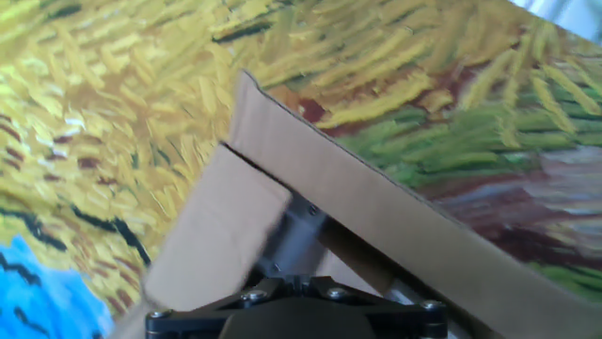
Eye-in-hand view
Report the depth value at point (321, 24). 38.5 centimeters from the camera.
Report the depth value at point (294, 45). 39.0 centimeters from the camera.
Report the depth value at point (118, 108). 42.5 centimeters from the camera.
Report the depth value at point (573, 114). 34.2 centimeters from the camera.
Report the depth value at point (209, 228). 24.9 centimeters from the camera.
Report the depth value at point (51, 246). 43.6 centimeters from the camera.
